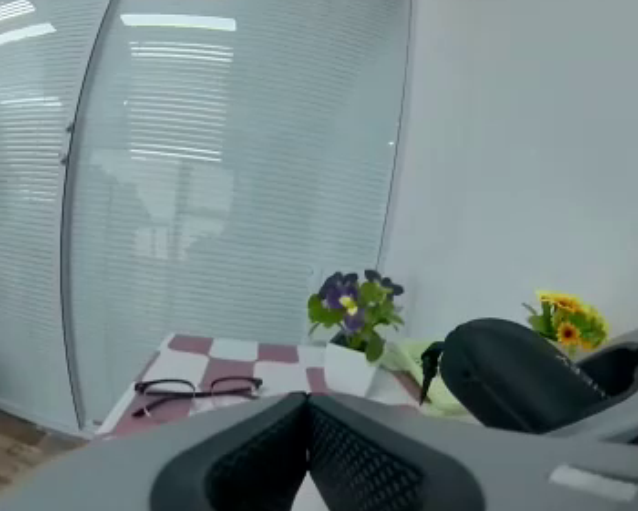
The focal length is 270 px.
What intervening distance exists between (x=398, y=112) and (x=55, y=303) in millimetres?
1331

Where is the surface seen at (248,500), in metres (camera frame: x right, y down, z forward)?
(-0.020, 0.074, 0.064)

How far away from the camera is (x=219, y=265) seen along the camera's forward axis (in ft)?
2.653

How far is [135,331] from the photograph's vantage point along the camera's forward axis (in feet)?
2.552

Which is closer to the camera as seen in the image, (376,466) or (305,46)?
(376,466)

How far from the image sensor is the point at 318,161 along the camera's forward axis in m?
0.831

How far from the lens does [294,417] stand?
9.0cm

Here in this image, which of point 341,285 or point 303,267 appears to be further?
point 303,267

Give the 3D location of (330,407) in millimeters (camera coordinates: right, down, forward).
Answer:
(5, 54, 90)

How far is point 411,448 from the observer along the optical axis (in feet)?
0.207

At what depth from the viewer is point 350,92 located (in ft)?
2.698

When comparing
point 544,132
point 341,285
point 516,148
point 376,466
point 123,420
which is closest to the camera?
point 376,466

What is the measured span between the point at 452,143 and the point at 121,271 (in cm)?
119.1

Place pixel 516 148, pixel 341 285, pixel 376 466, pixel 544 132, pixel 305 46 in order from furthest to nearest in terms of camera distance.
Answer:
pixel 305 46, pixel 516 148, pixel 544 132, pixel 341 285, pixel 376 466

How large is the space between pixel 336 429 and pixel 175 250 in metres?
0.827

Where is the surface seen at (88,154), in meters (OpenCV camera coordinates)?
(-0.722, -0.326, 0.682)

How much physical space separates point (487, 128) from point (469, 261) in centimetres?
43.0

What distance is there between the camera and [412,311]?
934mm

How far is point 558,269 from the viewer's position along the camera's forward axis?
0.517 meters

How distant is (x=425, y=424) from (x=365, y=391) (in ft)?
0.842

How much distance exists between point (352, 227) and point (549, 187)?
56.2 centimetres

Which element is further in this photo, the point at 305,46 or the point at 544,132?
the point at 305,46

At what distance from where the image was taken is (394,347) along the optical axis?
0.413m
